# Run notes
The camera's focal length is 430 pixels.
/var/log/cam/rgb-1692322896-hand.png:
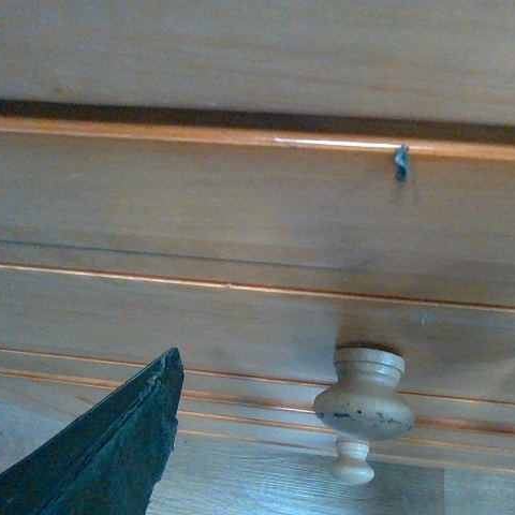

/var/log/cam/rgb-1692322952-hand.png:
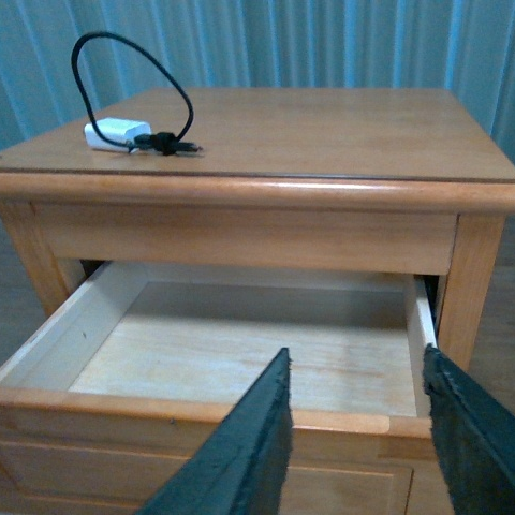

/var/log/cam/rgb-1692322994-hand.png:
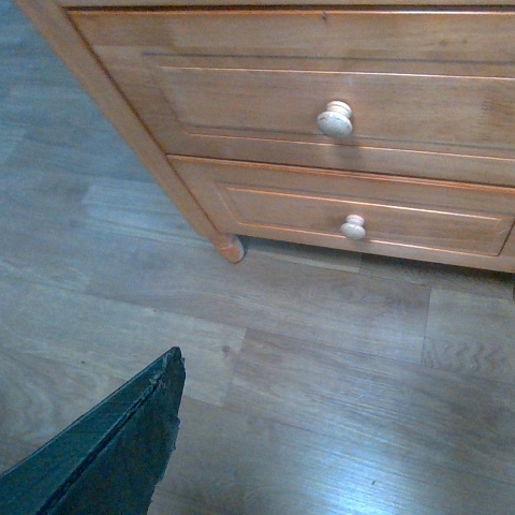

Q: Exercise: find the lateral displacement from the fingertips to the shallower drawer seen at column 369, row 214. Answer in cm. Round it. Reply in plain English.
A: About 4 cm to the right.
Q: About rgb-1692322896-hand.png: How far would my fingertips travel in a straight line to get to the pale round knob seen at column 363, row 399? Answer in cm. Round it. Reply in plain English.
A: About 1 cm.
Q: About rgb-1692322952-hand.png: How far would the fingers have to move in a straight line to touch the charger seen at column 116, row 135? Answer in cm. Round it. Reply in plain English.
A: roughly 38 cm
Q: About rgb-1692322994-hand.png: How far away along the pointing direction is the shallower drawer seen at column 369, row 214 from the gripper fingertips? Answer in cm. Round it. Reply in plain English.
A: Looks like 31 cm.
